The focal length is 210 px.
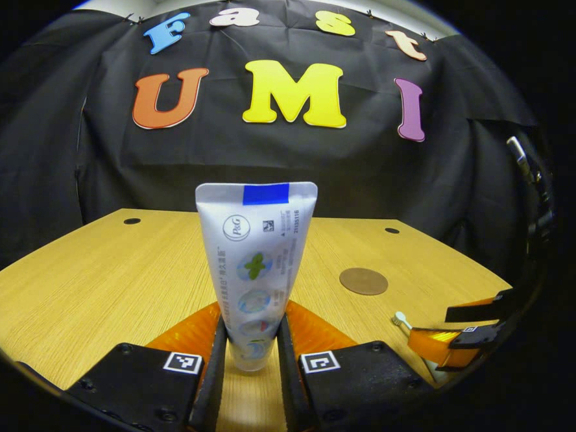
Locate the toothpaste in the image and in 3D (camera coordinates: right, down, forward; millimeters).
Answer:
(257,257), at (-11, 18, 76)

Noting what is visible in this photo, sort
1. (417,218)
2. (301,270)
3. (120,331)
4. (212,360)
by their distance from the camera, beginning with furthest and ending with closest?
(417,218)
(301,270)
(120,331)
(212,360)

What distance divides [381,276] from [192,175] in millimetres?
598

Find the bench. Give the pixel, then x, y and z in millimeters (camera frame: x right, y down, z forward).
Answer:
(101, 283), at (-275, 120, 201)

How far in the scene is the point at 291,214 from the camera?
0.248 ft

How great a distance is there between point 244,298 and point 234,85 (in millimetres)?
711

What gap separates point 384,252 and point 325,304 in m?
0.267

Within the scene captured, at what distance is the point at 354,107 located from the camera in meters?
0.594

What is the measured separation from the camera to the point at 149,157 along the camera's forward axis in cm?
54.7

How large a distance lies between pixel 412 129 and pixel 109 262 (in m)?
0.973

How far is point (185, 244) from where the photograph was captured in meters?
0.391

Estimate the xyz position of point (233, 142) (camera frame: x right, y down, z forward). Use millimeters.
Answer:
(-162, -260, 587)

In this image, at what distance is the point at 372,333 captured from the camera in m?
0.203

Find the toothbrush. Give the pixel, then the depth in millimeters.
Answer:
[399, 319], 208 millimeters

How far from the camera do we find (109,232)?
14.77 inches

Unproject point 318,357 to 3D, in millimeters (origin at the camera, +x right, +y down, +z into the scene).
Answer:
(16, 66, 67)

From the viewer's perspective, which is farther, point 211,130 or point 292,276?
point 211,130

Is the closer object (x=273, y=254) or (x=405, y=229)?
(x=273, y=254)

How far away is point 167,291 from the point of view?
9.30 inches

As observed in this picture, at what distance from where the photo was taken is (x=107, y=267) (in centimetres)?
24.4

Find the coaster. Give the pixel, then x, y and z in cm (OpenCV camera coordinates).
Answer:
(364, 281), at (13.6, 12.6, 32.8)
